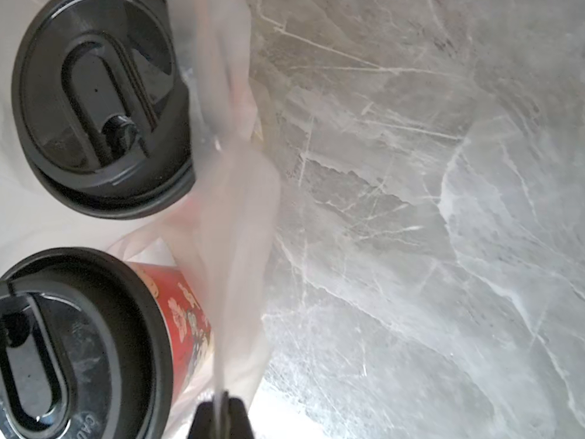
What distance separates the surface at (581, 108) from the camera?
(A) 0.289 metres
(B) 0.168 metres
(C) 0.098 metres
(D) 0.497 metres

(A) 0.289 metres

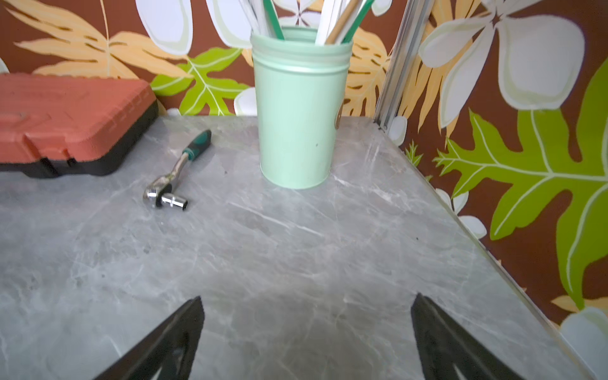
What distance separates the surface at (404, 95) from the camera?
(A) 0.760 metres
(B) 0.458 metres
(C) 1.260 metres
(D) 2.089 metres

(B) 0.458 metres

